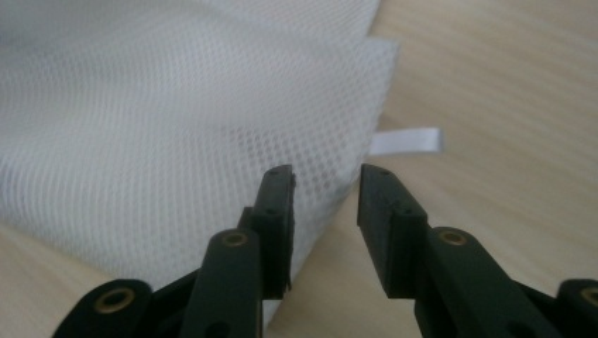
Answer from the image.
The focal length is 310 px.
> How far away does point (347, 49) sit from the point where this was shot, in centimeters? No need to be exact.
The depth is 17 centimeters.
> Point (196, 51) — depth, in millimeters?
The camera is 184 millimeters from point (196, 51).
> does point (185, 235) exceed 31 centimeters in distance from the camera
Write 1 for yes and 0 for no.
0
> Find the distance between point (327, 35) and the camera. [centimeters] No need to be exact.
Close to 18 centimeters.
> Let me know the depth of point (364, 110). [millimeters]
Depth: 156 millimeters.
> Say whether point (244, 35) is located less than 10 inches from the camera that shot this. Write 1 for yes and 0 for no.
1
